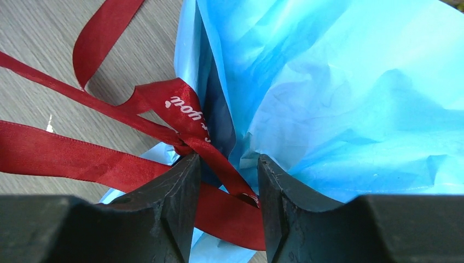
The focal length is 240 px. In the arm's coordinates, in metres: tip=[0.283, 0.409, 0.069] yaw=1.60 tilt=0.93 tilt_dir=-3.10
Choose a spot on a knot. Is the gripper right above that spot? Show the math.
Knot: pixel (186, 143)
Going straight down, the gripper lands at: (228, 159)
Error right in the image ≈ -0.025 m
Error up in the image ≈ 0.010 m
Image right, in the arm's axes = (cos(yaw), sin(yaw)) = (cos(1.60), sin(1.60)) = (-0.029, 1.000)
Image up, in the arm's axes = (-sin(yaw), cos(yaw)) = (-1.000, -0.029)
Move = error right × image right + error up × image up = -0.025 × (-0.029, 1.000) + 0.010 × (-1.000, -0.029) = (-0.009, -0.025) m
Target = tip + move = (0.283, 0.409) + (-0.009, -0.025) = (0.274, 0.384) m
Distance to move = √((-0.009)² + (-0.025)²) = 0.027 m
Lined up (within 0.02 m)? 0.027 ≥ 0.02, so no
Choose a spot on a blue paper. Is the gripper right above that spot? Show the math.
Blue paper: pixel (339, 98)
Going straight down, the gripper lands at: (228, 159)
Error right in the image ≈ 0.086 m
Error up in the image ≈ 0.045 m
Image right, in the arm's axes = (cos(yaw), sin(yaw)) = (cos(1.60), sin(1.60)) = (-0.029, 1.000)
Image up, in the arm's axes = (-sin(yaw), cos(yaw)) = (-1.000, -0.029)
Move = error right × image right + error up × image up = 0.086 × (-0.029, 1.000) + 0.045 × (-1.000, -0.029) = (-0.047, 0.085) m
Target = tip + move = (0.283, 0.409) + (-0.047, 0.085) = (0.236, 0.494) m
Distance to move = √((-0.047)² + 0.085²) = 0.097 m
Lined up (within 0.02 m)? 0.097 ≥ 0.02, so no
